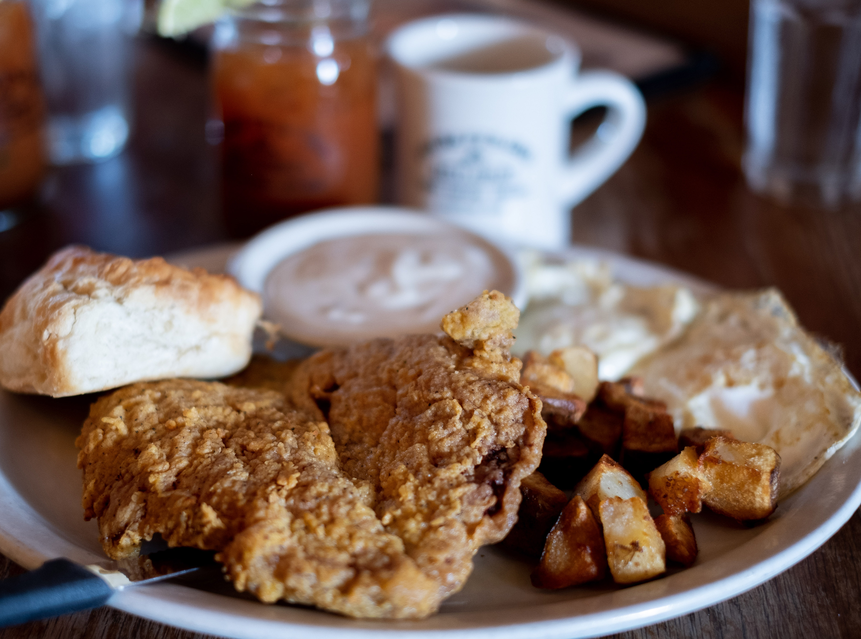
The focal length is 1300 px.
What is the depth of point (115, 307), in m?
0.46
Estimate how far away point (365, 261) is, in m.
0.56
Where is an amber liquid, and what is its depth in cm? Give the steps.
Pixel: (296, 132)
Endpoints: (263, 226), (336, 42)
Size in the image = sqrt((336 - 263)^2 + (226 - 42)^2) = 198 px
Actual size ≈ 9.3 cm
Depth = focal length * actual size / size in the image = 1300 * 9.3 / 198 = 61.1 cm
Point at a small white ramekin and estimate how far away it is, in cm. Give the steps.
Pixel: (349, 226)
Endpoints: (232, 257), (506, 250)
Size in the image = sqrt((506 - 232)^2 + (257 - 250)^2) = 274 px
Actual size ≈ 12.3 cm
Depth = focal length * actual size / size in the image = 1300 * 12.3 / 274 = 58.4 cm
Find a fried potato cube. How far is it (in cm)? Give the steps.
Pixel: (572, 549)
Endpoints: (558, 587), (588, 506)
Size in the image = sqrt((588 - 558)^2 + (587 - 506)^2) = 86 px
Actual size ≈ 2.8 cm
Depth = focal length * actual size / size in the image = 1300 * 2.8 / 86 = 42.3 cm
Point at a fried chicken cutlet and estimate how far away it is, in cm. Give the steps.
Pixel: (329, 475)
Endpoints: (84, 499), (542, 440)
Size in the image = sqrt((542 - 84)^2 + (499 - 440)^2) = 462 px
Actual size ≈ 14.8 cm
Depth = focal length * actual size / size in the image = 1300 * 14.8 / 462 = 41.6 cm
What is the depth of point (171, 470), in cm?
41.9
